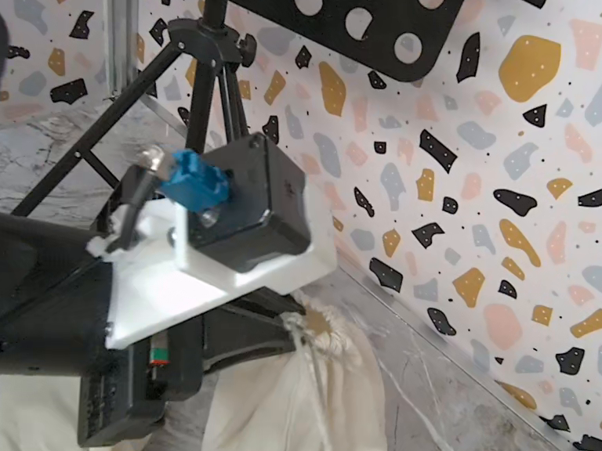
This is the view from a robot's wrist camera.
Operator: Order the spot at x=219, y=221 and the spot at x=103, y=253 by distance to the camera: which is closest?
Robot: the spot at x=219, y=221
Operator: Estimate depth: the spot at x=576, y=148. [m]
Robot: 0.523 m
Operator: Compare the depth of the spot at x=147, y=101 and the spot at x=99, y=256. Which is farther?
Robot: the spot at x=147, y=101
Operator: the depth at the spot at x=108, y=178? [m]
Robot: 0.605 m
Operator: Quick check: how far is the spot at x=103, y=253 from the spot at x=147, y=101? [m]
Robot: 0.755 m
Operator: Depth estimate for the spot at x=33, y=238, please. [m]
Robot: 0.206 m
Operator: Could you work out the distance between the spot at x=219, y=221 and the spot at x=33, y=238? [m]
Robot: 0.077 m
